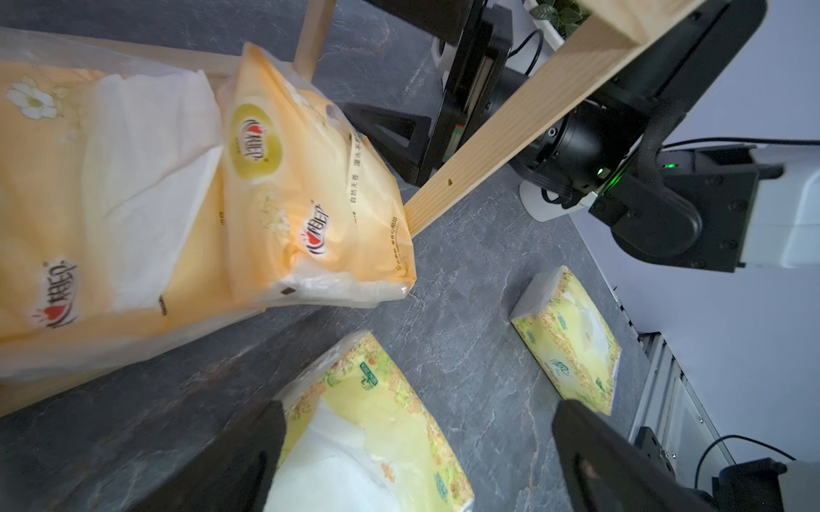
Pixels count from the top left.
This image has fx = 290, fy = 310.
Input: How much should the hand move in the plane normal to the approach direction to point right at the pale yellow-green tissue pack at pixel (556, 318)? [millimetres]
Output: Shift 145mm to the right and 100mm down.
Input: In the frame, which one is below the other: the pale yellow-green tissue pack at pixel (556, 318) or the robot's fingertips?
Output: The robot's fingertips appear below the pale yellow-green tissue pack at pixel (556, 318) in the frame.
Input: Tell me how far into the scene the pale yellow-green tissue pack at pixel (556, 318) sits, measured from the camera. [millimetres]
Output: 291mm or so.
